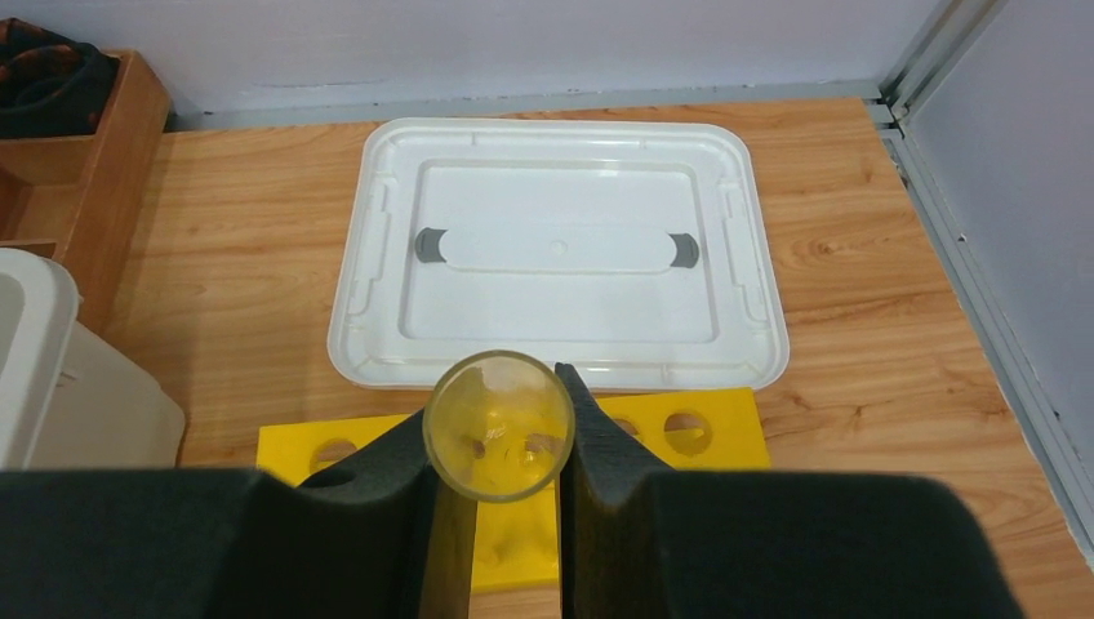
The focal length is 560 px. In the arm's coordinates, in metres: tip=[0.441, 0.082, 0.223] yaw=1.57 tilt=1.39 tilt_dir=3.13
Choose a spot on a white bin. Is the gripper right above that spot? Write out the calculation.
White bin: pixel (89, 415)
Going straight down, the gripper lands at: (527, 512)
Gap right in the image ≈ -0.189 m
Gap up in the image ≈ 0.021 m
Image right, in the arm's axes = (cos(yaw), sin(yaw)) = (cos(1.57), sin(1.57)) = (0.001, 1.000)
Image up, in the arm's axes = (-sin(yaw), cos(yaw)) = (-1.000, 0.001)
Move = gap right × image right + gap up × image up = -0.189 × (0.001, 1.000) + 0.021 × (-1.000, 0.001) = (-0.021, -0.189) m
Goal = tip + move = (0.441, 0.082) + (-0.021, -0.189) = (0.420, -0.107) m
Distance to move = √((-0.021)² + (-0.189)²) = 0.190 m
Lined up (within 0.02 m)? 0.190 ≥ 0.02, so no
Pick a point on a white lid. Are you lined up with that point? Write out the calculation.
White lid: pixel (533, 226)
Going straight down, the gripper lands at: (527, 512)
Gap right in the image ≈ 0.002 m
Gap up in the image ≈ 0.198 m
Image right, in the arm's axes = (cos(yaw), sin(yaw)) = (cos(1.57), sin(1.57)) = (0.001, 1.000)
Image up, in the arm's axes = (-sin(yaw), cos(yaw)) = (-1.000, 0.001)
Move = gap right × image right + gap up × image up = 0.002 × (0.001, 1.000) + 0.198 × (-1.000, 0.001) = (-0.198, 0.002) m
Goal = tip + move = (0.441, 0.082) + (-0.198, 0.002) = (0.243, 0.084) m
Distance to move = √((-0.198)² + 0.002²) = 0.198 m
Lined up (within 0.02 m)? 0.198 ≥ 0.02, so no
